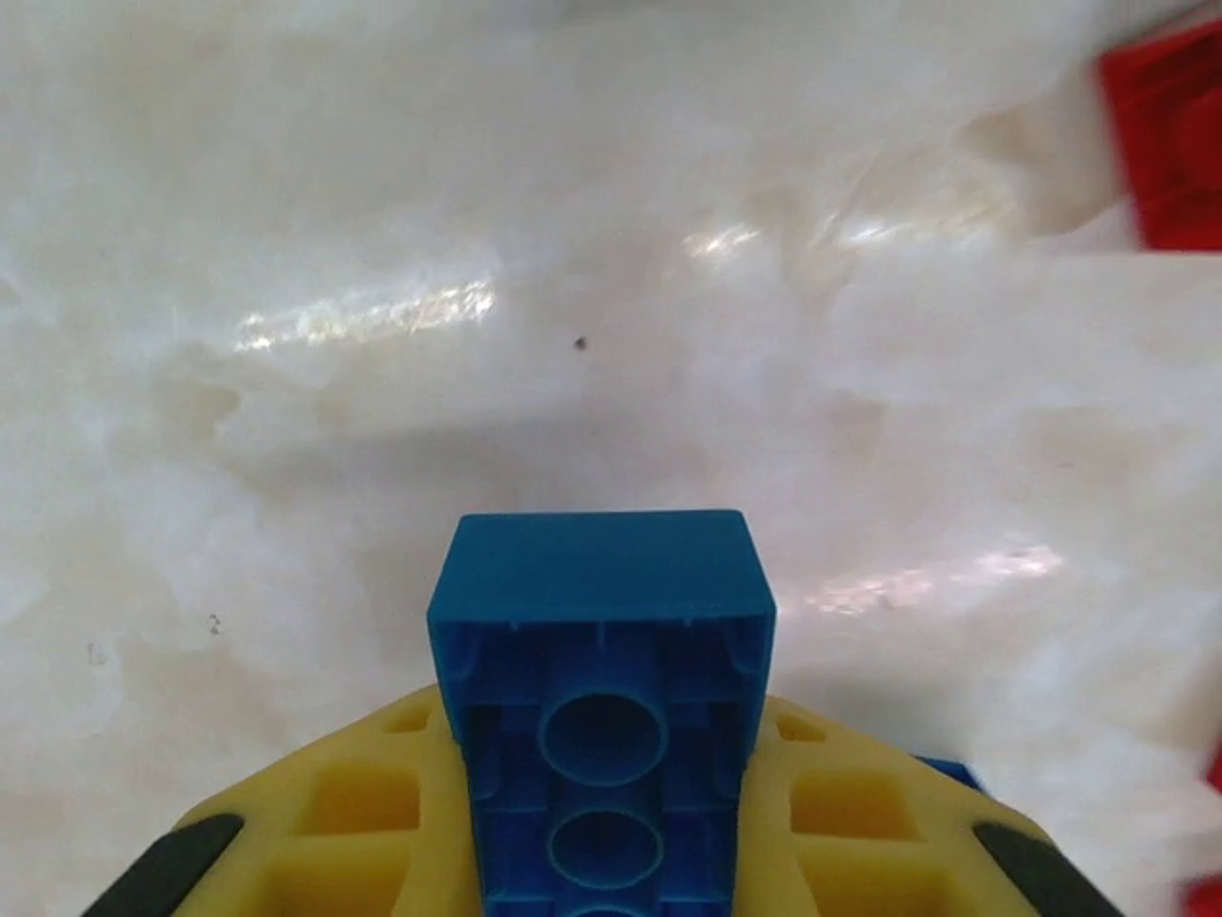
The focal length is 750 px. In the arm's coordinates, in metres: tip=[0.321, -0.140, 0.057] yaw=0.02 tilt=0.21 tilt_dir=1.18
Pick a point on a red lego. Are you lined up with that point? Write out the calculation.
Red lego: pixel (1171, 125)
Going straight down, the gripper lands at: (604, 739)
Error right in the image: about 0.083 m
Error up in the image: about 0.077 m
Image right, in the arm's axes = (cos(yaw), sin(yaw)) = (cos(0.02), sin(0.02)) = (1.000, 0.020)
Image up, in the arm's axes = (-sin(yaw), cos(yaw)) = (-0.020, 1.000)
Move = error right * image right + error up * image up = 0.083 * (1.000, 0.020) + 0.077 * (-0.020, 1.000) = (0.081, 0.079) m
New position = tip + move = (0.321, -0.140) + (0.081, 0.079) = (0.402, -0.061) m
Length of the move = sqrt(0.081^2 + 0.079^2) = 0.113 m
Lined up (within 0.02 m)? 0.113 >= 0.02, so no
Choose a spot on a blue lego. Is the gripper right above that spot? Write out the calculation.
Blue lego: pixel (604, 669)
Going straight down, the gripper lands at: (604, 739)
Error right in the image: about -0.002 m
Error up in the image: about 0.020 m
Image right, in the arm's axes = (cos(yaw), sin(yaw)) = (cos(0.02), sin(0.02)) = (1.000, 0.020)
Image up, in the arm's axes = (-sin(yaw), cos(yaw)) = (-0.020, 1.000)
Move = error right * image right + error up * image up = -0.002 * (1.000, 0.020) + 0.020 * (-0.020, 1.000) = (-0.002, 0.020) m
New position = tip + move = (0.321, -0.140) + (-0.002, 0.020) = (0.319, -0.120) m
Length of the move = sqrt((-0.002)^2 + 0.020^2) = 0.02010 m
Lined up (within 0.02 m)? 0.02010 >= 0.02, so no
